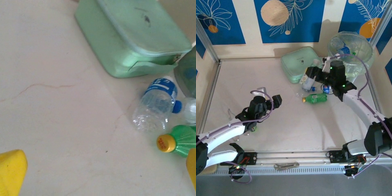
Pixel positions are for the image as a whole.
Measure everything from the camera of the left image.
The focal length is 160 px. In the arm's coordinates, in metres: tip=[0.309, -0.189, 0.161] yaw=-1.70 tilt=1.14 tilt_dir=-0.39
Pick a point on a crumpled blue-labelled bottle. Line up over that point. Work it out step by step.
Crumpled blue-labelled bottle: at (156, 104)
Where the gripper would land: (49, 186)
Error right in the picture ≈ 0.148 m
Error up in the picture ≈ 0.128 m
Picture right, in the arm's axes = (cos(yaw), sin(yaw)) = (cos(-1.70), sin(-1.70)) = (-0.129, -0.992)
Picture up, in the arm's axes = (-sin(yaw), cos(yaw)) = (0.992, -0.129)
Move = error right · picture right + error up · picture up = 0.148 · (-0.129, -0.992) + 0.128 · (0.992, -0.129) = (0.108, -0.163) m
Target = tip + move = (0.309, -0.189) + (0.108, -0.163) = (0.417, -0.352) m
Distance to move = √(0.108² + (-0.163)²) = 0.196 m
Already lined up (within 0.02 m)? 0.196 ≥ 0.02, so no
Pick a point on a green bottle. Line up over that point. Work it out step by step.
Green bottle: at (189, 141)
Where the gripper would land: (49, 186)
Error right in the picture ≈ 0.219 m
Error up in the picture ≈ 0.077 m
Picture right, in the arm's axes = (cos(yaw), sin(yaw)) = (cos(-1.70), sin(-1.70)) = (-0.129, -0.992)
Picture up, in the arm's axes = (-sin(yaw), cos(yaw)) = (0.992, -0.129)
Move = error right · picture right + error up · picture up = 0.219 · (-0.129, -0.992) + 0.077 · (0.992, -0.129) = (0.048, -0.227) m
Target = tip + move = (0.309, -0.189) + (0.048, -0.227) = (0.357, -0.416) m
Distance to move = √(0.048² + (-0.227)²) = 0.232 m
Already lined up (within 0.02 m)? 0.232 ≥ 0.02, so no
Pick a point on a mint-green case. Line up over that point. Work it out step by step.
Mint-green case: at (136, 37)
Where the gripper would land: (49, 186)
Error right in the picture ≈ 0.094 m
Error up in the picture ≈ 0.245 m
Picture right, in the arm's axes = (cos(yaw), sin(yaw)) = (cos(-1.70), sin(-1.70)) = (-0.129, -0.992)
Picture up, in the arm's axes = (-sin(yaw), cos(yaw)) = (0.992, -0.129)
Move = error right · picture right + error up · picture up = 0.094 · (-0.129, -0.992) + 0.245 · (0.992, -0.129) = (0.231, -0.125) m
Target = tip + move = (0.309, -0.189) + (0.231, -0.125) = (0.540, -0.314) m
Distance to move = √(0.231² + (-0.125)²) = 0.263 m
Already lined up (within 0.02 m)? 0.263 ≥ 0.02, so no
